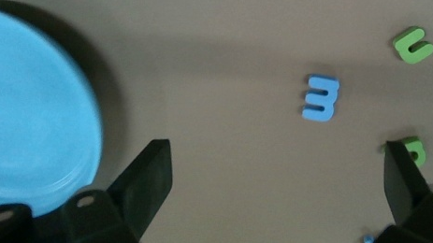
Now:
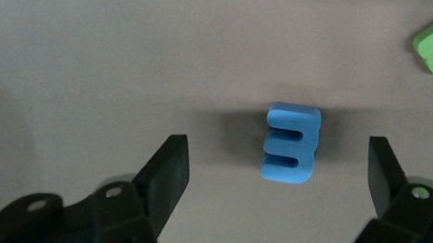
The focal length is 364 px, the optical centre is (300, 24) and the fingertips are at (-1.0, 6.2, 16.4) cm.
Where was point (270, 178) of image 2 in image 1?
[307, 117]
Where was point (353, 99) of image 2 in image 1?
[357, 73]
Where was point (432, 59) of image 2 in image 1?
[402, 51]
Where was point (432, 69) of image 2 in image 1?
[402, 57]
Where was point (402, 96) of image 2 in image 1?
[386, 73]
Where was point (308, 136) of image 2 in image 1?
[331, 93]
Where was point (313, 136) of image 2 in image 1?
[334, 93]
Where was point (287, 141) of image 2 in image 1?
[319, 95]
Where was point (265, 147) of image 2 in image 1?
[306, 99]
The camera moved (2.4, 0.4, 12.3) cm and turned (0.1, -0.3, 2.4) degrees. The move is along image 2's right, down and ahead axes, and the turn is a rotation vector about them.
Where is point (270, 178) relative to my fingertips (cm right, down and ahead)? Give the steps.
Same point in image 1: (307, 117)
Lens distortion: small
Without the rotation = (307, 117) rotated by (-0.1, 0.3, -2.4) degrees = (313, 117)
Disparity in y = 117 - 178 = -61 px
Pixels from centre = 117 - 24 = 93 px
Depth = (focal length * move down - pixels from centre * move ahead) / disparity = (364 * 0.4 - 93 * 12.3) / (-61) = (145.6 - 1143.9) / (-61) = -998.3 / (-61) = 16.4 cm
Right of the camera = (x - centre x) * depth / focal length = (270 - 300) * 16.4 / 364 = -1.4 cm
Down from the camera = (y - centre y) * depth / focal length = (178 - 24) * 16.4 / 364 = 6.9 cm
From the fingertips = (right, down, depth) - fingertips = (-1.4, 6.9, 16.4) - (-1.0, 6.2, 16.4) = (-0.4, 0.7, 0.0) cm
Is that point where the fingertips would close? yes
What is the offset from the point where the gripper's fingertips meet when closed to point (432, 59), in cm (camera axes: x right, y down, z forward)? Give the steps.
Same point in image 1: (402, 51)
Lens distortion: small
Without the rotation = (402, 51) rotated by (-0.1, 0.3, -2.4) degrees = (405, 47)
Disparity in x = 405 - 432 = -27 px
Pixels from centre = 405 - 300 = 105 px
Depth = (focal length * move right - pixels from centre * move ahead) / disparity = (364 * 2.4 - 105 * 12.3) / (-27) = (873.6 - 1291.5) / (-27) = -417.9 / (-27) = 15.5 cm
Right of the camera = (x - centre x) * depth / focal length = (432 - 300) * 15.5 / 364 = 5.6 cm
Down from the camera = (y - centre y) * depth / focal length = (59 - 24) * 15.5 / 364 = 1.5 cm
From the fingertips = (right, down, depth) - fingertips = (5.6, 1.5, 15.5) - (-1.0, 6.2, 16.4) = (6.6, -4.7, -0.9) cm
Is that point where the fingertips would close? no
